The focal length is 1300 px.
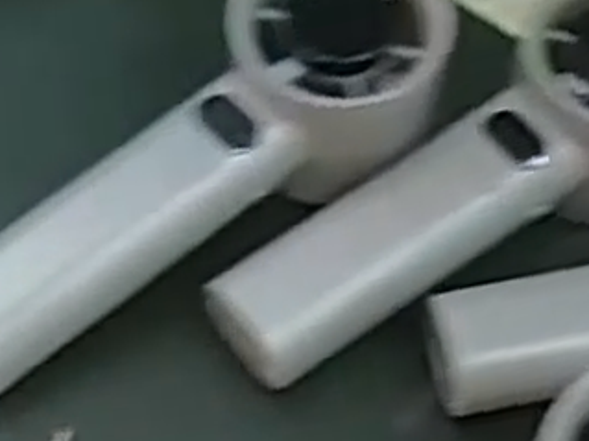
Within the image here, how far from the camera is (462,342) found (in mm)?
338

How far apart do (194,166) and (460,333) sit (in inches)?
3.23

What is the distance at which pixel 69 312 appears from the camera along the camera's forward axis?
12.83 inches

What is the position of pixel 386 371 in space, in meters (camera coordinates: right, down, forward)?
(0.025, 0.040, 0.348)

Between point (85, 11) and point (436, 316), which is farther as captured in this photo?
point (85, 11)

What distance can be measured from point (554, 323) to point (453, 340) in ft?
0.087

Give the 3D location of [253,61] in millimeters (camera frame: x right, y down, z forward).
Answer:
(-11, -42, 347)

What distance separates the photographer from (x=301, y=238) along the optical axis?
347 mm

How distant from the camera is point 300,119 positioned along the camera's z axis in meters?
0.345

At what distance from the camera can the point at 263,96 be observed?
34.5 cm

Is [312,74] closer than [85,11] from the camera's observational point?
Yes

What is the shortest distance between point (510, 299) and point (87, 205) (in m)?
0.113

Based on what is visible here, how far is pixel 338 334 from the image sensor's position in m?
0.342

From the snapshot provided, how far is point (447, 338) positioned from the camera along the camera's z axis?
340 mm

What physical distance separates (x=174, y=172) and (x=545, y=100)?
4.03 inches

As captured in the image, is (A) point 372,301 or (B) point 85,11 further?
(B) point 85,11

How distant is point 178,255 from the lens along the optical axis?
1.114 feet

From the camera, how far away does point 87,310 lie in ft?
1.079

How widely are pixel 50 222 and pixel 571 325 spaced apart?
0.137 m

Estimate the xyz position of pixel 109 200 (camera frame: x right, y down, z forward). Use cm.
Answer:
(-4.8, -0.5, 33.9)

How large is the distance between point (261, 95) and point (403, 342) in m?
0.076
